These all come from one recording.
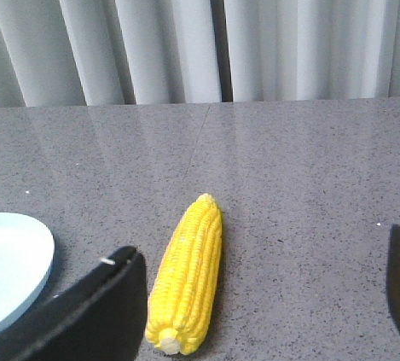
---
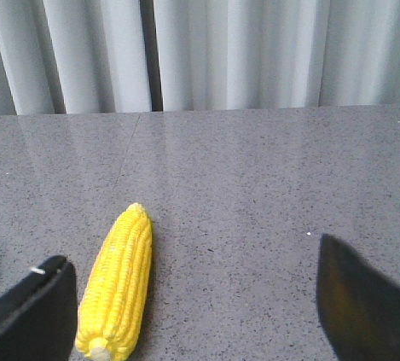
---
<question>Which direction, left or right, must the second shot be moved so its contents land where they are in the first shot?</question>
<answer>right</answer>
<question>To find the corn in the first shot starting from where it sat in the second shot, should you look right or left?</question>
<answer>right</answer>
